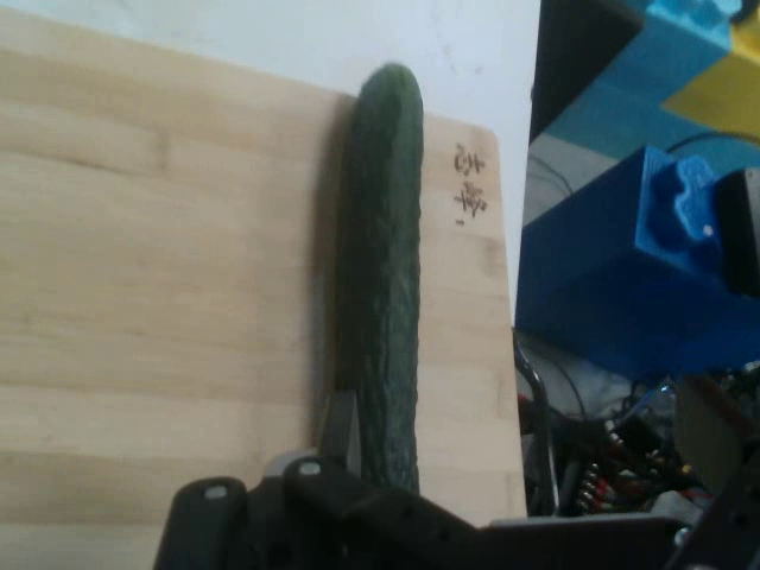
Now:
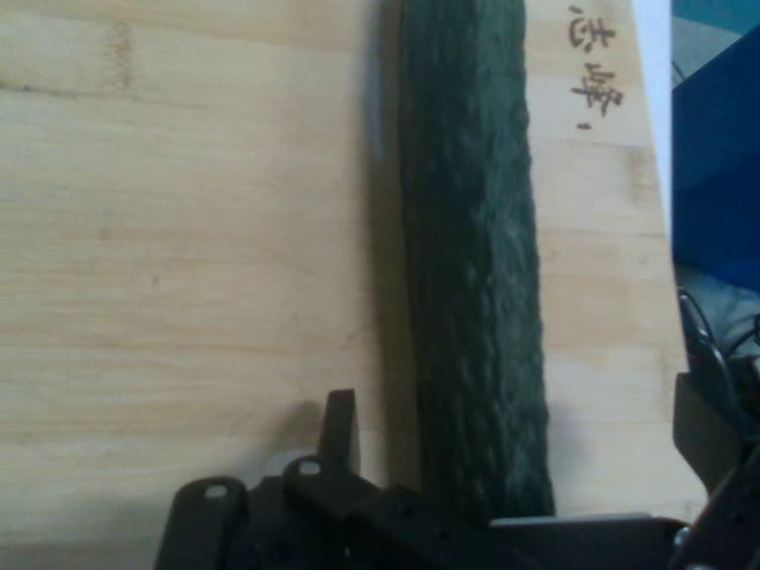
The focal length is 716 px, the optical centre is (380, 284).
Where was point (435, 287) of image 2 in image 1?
[353, 313]
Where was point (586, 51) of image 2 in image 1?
[464, 174]
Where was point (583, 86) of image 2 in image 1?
[461, 196]
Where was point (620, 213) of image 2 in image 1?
[479, 281]
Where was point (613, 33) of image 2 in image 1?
[483, 164]
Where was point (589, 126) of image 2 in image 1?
[463, 222]
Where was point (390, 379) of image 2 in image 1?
[319, 373]
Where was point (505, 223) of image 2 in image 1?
[399, 276]
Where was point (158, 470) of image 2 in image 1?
[165, 416]
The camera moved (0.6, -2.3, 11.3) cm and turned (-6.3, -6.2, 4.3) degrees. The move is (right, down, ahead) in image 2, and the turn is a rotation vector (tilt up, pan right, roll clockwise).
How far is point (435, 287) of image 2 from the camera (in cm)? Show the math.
Match in image 1: (353, 313)
Lens distortion: small
Without the rotation = (353, 313) rotated by (6.3, 6.2, -4.3) degrees = (430, 233)
Shift in y = 233 - 287 = -54 px
Pixels from centre = 233 - 284 = -51 px
Depth = (focal length * move down - pixels from centre * move ahead) / shift = (716 * (-2.3) - (-51) * 11.3) / (-54) = (-1646.8 - (-576.3)) / (-54) = -1070.5 / (-54) = 19.8 cm
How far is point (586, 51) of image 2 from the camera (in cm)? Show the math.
Match in image 1: (464, 174)
Lens distortion: small
Without the rotation = (464, 174) rotated by (6.3, 6.2, -4.3) degrees = (535, 80)
Shift in x = 535 - 586 = -51 px
Pixels from centre = 535 - 380 = 155 px
Depth = (focal length * move right - pixels from centre * move ahead) / shift = (716 * 0.6 - 155 * 11.3) / (-51) = (429.6 - 1751.5) / (-51) = -1321.9 / (-51) = 25.9 cm
